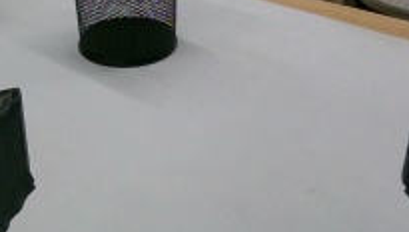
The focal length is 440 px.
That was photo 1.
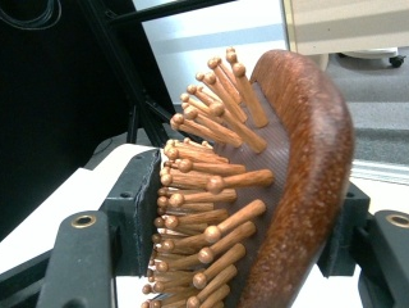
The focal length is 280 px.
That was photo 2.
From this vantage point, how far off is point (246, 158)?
9 cm.
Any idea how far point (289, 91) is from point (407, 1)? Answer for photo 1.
Roughly 179 cm.
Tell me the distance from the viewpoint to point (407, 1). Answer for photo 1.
185 cm.
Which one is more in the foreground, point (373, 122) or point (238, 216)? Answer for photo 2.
Point (238, 216) is closest.
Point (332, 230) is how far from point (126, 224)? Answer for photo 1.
About 10 cm.
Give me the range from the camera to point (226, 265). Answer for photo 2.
Maybe 8 cm.
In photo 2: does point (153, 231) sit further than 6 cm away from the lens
Yes
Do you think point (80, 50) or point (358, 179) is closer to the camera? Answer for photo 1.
point (358, 179)
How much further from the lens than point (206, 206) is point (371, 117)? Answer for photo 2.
Close to 119 cm.
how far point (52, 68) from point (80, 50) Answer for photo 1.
It comes to 3 cm.
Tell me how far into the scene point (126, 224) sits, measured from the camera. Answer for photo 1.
Somewhere near 21 cm.
